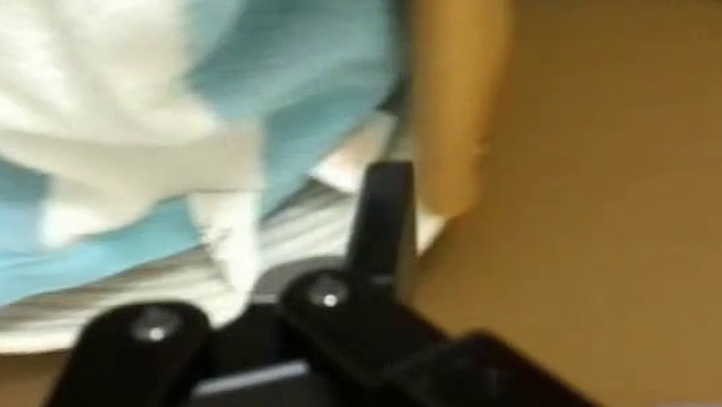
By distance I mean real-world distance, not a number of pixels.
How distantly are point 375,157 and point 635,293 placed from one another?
11.4cm

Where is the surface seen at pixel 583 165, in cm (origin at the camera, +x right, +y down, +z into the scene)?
(9.6, -1.6, 41.1)

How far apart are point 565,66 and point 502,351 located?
1.253ft

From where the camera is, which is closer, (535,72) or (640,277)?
(640,277)

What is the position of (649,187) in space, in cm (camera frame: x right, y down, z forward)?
(11.9, -0.6, 39.0)

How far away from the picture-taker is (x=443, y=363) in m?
0.096

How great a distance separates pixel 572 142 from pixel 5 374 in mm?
295

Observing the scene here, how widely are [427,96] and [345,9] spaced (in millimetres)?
42

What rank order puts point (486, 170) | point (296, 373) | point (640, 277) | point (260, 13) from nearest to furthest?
point (296, 373) < point (260, 13) < point (640, 277) < point (486, 170)

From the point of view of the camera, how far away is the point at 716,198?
373mm

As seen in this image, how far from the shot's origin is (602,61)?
17.82 inches

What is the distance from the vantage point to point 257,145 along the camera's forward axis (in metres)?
0.367

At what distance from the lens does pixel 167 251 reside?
0.404m

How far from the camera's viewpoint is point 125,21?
10.59 inches

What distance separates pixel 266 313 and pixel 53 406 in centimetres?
2.8

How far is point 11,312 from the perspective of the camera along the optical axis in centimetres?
43.8

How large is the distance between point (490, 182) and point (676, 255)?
0.094 meters

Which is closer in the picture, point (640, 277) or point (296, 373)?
point (296, 373)

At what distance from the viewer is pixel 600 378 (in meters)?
0.343

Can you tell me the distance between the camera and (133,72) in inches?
11.17

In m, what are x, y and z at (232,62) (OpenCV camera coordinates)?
(-0.040, -0.045, 0.315)

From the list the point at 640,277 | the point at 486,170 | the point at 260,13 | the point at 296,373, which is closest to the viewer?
the point at 296,373

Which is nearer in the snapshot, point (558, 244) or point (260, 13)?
point (260, 13)
